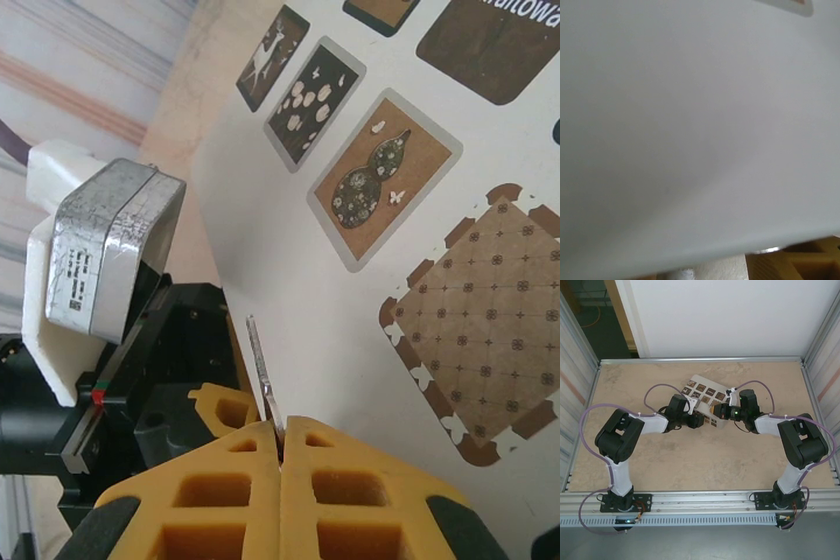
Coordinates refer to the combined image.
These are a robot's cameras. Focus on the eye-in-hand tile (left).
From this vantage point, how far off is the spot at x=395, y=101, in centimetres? about 12 cm
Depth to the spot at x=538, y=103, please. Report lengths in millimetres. about 88 mm
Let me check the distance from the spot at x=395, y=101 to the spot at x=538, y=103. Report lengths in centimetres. about 4 cm
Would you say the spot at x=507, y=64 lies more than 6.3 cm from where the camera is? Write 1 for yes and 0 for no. 1
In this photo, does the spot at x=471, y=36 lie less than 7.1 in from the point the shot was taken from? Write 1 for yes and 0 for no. 1
